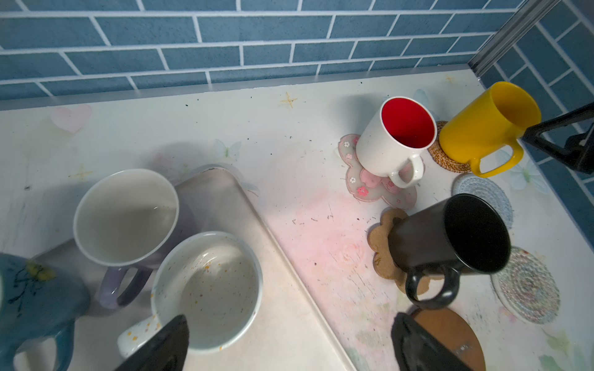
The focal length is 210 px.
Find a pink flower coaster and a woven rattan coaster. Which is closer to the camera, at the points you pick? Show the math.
Pink flower coaster: pixel (370, 187), depth ≈ 33.9 cm
Woven rattan coaster: pixel (444, 161), depth ≈ 37.8 cm
Compare the depths: 33.9 < 37.8
Answer: pink flower coaster
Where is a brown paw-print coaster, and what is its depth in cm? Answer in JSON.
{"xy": [386, 269], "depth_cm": 29.5}
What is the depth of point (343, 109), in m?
0.391
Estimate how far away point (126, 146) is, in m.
0.301
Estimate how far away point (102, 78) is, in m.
0.317
